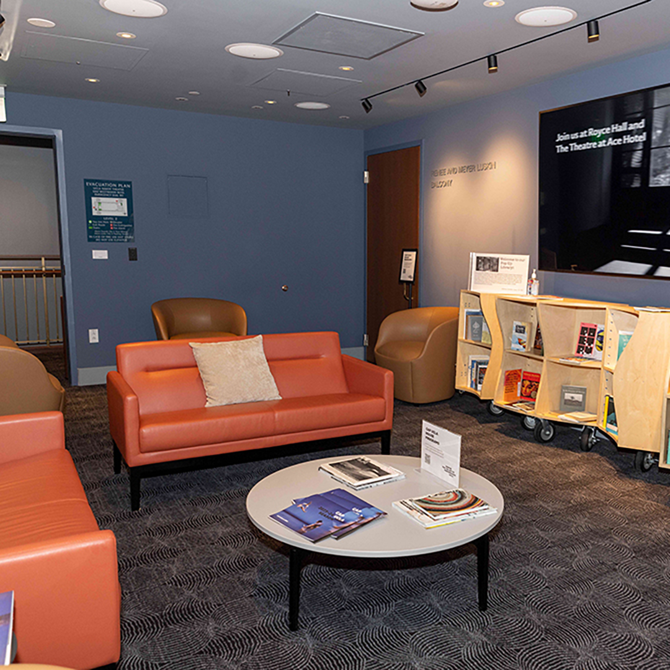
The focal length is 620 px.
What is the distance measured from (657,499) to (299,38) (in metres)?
3.67

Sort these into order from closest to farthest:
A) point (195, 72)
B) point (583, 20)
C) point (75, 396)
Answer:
point (583, 20) < point (195, 72) < point (75, 396)

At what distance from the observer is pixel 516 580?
8.83ft

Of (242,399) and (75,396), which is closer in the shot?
(242,399)

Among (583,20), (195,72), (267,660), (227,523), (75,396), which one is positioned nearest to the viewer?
(267,660)

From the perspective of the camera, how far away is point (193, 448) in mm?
3545

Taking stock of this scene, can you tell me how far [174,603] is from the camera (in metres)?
2.53

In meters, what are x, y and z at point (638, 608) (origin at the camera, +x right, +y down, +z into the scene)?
(1.21, 1.10, 2.48)

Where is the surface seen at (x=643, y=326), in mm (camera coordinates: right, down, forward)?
(1926, -56, 3873)

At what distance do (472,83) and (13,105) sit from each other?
4.29 m

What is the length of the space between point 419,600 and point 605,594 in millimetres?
780

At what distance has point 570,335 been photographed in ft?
15.5

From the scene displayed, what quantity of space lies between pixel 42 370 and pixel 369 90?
3.67 m

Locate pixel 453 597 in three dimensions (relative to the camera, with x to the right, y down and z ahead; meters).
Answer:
(0.49, 1.08, 2.57)

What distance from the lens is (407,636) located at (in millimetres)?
2314

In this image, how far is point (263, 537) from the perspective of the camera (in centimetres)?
307

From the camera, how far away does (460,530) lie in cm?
233

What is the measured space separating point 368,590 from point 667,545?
4.97 feet

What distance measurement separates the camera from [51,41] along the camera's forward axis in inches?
170

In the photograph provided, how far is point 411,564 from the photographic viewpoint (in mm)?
2828

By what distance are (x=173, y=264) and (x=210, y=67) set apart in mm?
2441

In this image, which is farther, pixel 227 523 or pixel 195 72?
pixel 195 72

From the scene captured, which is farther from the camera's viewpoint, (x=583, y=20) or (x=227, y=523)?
(x=583, y=20)
